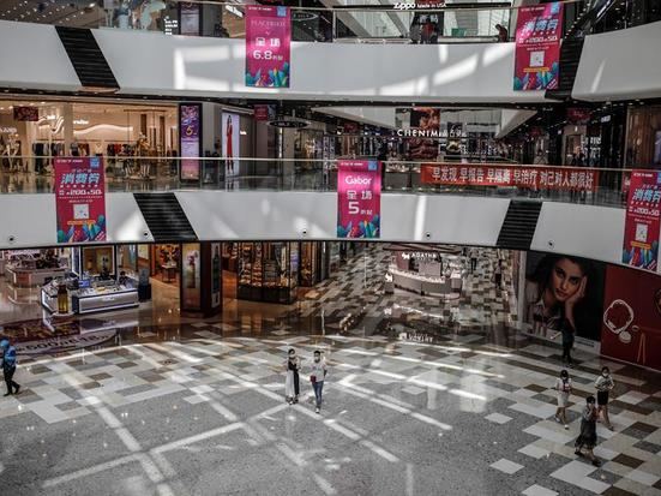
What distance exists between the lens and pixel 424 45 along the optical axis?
766 inches

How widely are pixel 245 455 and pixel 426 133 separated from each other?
19.6m

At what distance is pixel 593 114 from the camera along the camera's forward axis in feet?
73.2

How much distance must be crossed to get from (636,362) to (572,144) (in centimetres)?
1088

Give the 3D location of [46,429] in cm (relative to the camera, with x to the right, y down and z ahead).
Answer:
(-590, 376, 1404)

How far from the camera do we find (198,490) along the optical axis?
38.1 ft

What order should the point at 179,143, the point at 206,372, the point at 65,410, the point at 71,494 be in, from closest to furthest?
the point at 71,494
the point at 65,410
the point at 206,372
the point at 179,143

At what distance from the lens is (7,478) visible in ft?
38.9

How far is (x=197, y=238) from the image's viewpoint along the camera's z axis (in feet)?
65.6

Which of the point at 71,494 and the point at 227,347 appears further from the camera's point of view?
the point at 227,347

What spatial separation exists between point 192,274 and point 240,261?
124 inches

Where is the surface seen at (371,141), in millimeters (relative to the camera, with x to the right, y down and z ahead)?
(2837, -7422, 46993)

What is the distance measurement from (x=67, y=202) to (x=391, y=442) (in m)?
10.5

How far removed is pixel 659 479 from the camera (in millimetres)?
12398

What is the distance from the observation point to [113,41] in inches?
731

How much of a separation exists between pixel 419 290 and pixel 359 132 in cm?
1458

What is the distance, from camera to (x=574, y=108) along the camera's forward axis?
20.8m

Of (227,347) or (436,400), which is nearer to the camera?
(436,400)

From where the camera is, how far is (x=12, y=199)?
1769 cm

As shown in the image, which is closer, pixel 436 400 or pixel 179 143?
pixel 436 400

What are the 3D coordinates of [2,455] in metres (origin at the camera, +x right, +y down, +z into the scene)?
(-6.17, 3.91, 12.75)

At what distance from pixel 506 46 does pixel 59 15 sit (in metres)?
12.0

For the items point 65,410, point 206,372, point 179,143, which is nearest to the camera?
point 65,410
